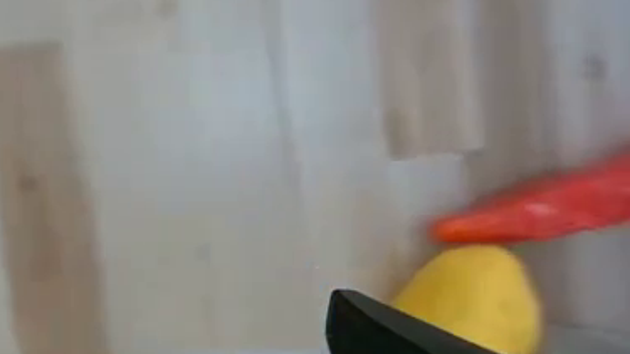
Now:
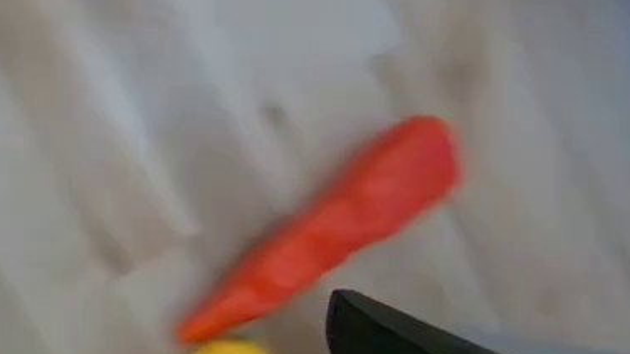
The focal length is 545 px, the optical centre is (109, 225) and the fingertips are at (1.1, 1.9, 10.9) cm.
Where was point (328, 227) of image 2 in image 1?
[615, 186]
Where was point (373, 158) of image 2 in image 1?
out of view
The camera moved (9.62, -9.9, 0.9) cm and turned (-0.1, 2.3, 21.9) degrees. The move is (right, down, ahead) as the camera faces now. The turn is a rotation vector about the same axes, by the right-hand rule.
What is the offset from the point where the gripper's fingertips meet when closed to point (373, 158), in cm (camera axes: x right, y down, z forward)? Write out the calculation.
In image 1: out of view, so can't triangulate
Depth ≈ 22.5 cm
Right of the camera = (x - centre x) × depth / focal length = (373 - 109) × 22.5 / 545 = 10.9 cm
Down from the camera = (y - centre y) × depth / focal length = (158 - 225) × 22.5 / 545 = -2.8 cm
Offset = (right, down, depth) - fingertips = (10.9, -2.8, 22.5) - (1.1, 1.9, 10.9) = (9.8, -4.7, 11.6) cm
Between the fingers? no
